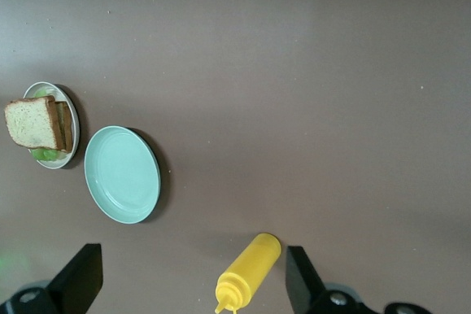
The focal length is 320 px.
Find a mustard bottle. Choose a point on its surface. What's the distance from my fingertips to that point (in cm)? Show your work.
Where the fingertips would meet: at (196, 253), depth ≈ 16.4 cm
Mustard bottle: at (248, 270), depth ≈ 41.4 cm
Forward = object depth - fingertip depth = 41.4 - 16.4 = 25.0 cm
Right of the fingertips ≈ 5.2 cm
Down from the fingertips ≈ 11.5 cm
Distance = sqrt(forward^2 + right^2 + down^2) = sqrt(25.0^2 + 5.2^2 + 11.5^2) = 28.0 cm
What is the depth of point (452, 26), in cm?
36.3
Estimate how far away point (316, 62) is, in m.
0.441
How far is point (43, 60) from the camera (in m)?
0.719
